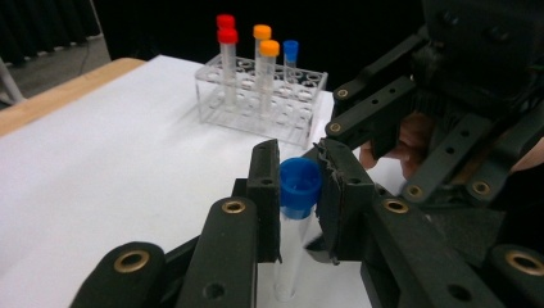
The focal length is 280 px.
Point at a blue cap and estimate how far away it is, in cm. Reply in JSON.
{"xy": [299, 168], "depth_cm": 10.2}
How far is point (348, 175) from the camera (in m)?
0.078
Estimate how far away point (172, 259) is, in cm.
6.6
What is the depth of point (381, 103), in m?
0.138
